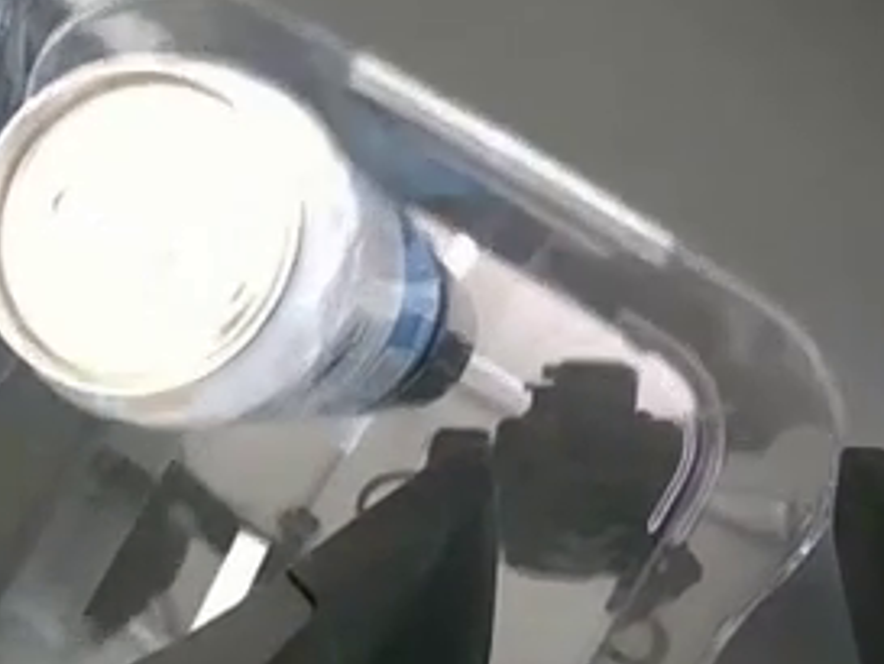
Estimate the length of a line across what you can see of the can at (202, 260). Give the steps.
Real size ≈ 6.1 cm
Edges: (73, 401), (326, 127)
Size in pixels = √((326 − 73)² + (401 − 127)²) = 373 px
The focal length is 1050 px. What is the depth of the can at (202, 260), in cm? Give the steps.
Distance from the camera = focal length × real size ÷ size in pixels = 1050 × 6.1 ÷ 373 = 17.2 cm
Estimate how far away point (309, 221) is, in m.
0.174
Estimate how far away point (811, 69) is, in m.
0.306
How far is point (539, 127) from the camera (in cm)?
30.5
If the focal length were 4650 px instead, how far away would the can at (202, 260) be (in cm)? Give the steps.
Distance from the camera = focal length × real size ÷ size in pixels = 4650 × 6.1 ÷ 373 = 76.0 cm
